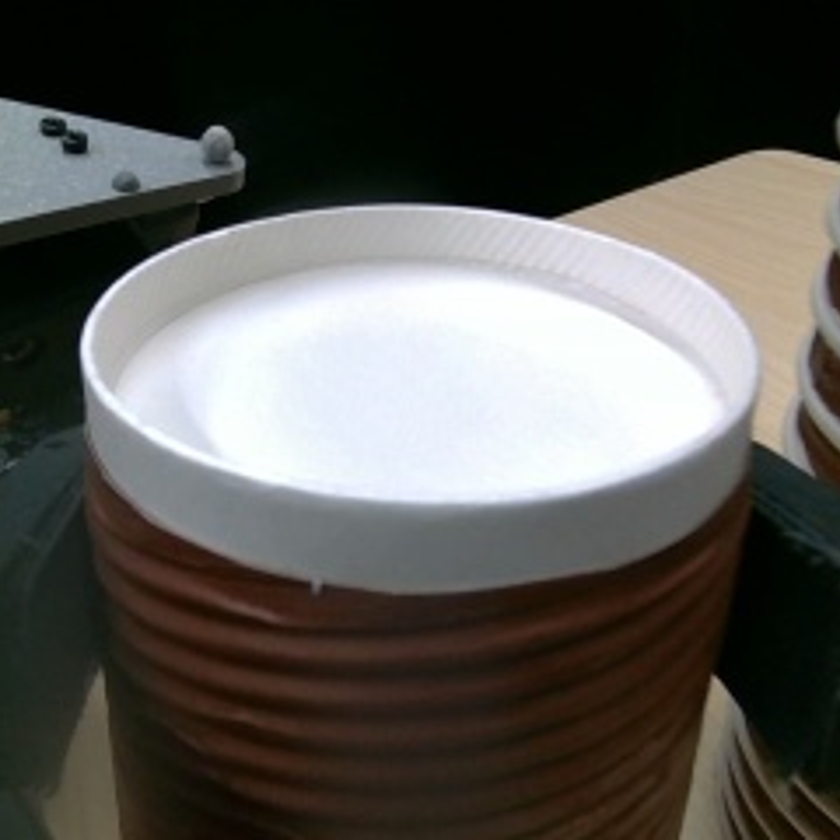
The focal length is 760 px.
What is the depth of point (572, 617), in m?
0.061
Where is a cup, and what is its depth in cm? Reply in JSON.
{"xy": [421, 393], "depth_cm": 7.6}
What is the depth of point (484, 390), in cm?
7.6
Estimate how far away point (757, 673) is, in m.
0.079
